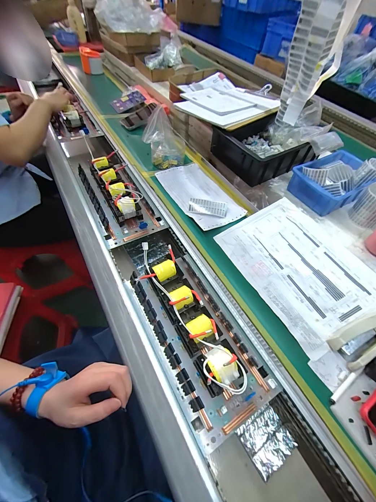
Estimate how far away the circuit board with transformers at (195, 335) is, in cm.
34.5
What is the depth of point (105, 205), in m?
0.51
